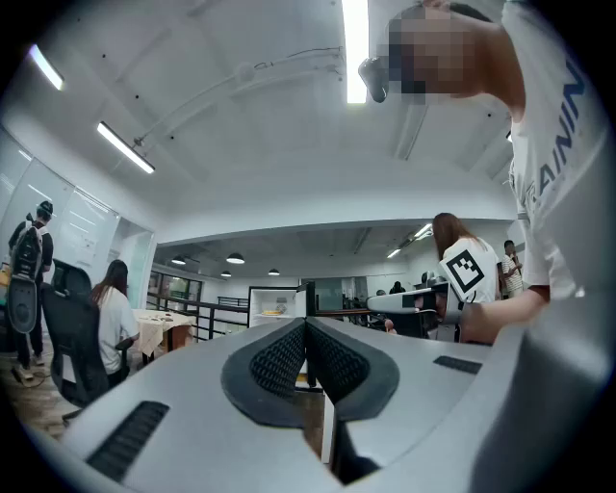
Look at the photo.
If I drew a straight line from point x=281, y=260 to the distant fridge at x=273, y=304, how long would it be? Tell me briefly.

I get 15.3 ft.

If I drew a straight line from point x=263, y=304 to point x=312, y=194, how long would it be? Tell me briefly.

I get 5.8 ft.

If I drew a straight line from point x=385, y=250 to point x=311, y=344, how long would it be? Tell me briefly.

I get 19.2 ft.

If I drew a straight line from point x=185, y=139 to point x=298, y=361, how long would it be? Tell me briefly.

I get 11.6 ft.

How much more distant than the distant fridge at x=273, y=304 is point x=185, y=139? Tell me briefly.

Depth difference is 2.3 ft.

